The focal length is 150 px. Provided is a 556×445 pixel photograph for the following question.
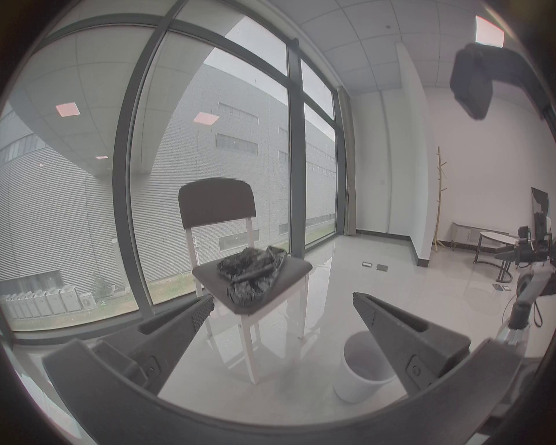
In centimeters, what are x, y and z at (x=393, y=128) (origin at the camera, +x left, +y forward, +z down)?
(-215.7, 204.9, -175.8)

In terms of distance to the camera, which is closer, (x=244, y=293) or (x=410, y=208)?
(x=244, y=293)

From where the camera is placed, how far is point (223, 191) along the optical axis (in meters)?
0.658

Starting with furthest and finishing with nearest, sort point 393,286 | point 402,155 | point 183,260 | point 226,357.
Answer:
point 402,155 → point 393,286 → point 183,260 → point 226,357

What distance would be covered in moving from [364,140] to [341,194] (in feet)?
3.990

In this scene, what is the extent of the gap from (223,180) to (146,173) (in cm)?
50.4

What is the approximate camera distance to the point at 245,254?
0.531m

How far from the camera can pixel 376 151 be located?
234.9cm

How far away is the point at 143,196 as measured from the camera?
0.668 m

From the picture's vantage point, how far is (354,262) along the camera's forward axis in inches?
61.49

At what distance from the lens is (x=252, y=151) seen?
1.221 metres

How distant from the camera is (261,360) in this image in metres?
0.533

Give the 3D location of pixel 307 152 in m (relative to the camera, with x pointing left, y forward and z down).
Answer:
(-0.382, 1.793, -0.907)

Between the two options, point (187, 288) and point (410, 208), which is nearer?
point (187, 288)

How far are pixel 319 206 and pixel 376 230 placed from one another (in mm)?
1418

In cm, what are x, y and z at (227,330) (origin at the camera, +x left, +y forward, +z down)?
(27.4, 70.0, 59.3)

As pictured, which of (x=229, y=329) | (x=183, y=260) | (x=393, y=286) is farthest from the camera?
(x=393, y=286)

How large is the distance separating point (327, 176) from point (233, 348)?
8.070ft

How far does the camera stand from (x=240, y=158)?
114.1 centimetres

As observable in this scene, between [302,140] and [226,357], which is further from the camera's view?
[302,140]

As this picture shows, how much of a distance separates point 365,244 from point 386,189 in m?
1.163

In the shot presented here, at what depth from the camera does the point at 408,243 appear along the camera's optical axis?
6.751ft

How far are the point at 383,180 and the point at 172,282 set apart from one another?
10.828 ft
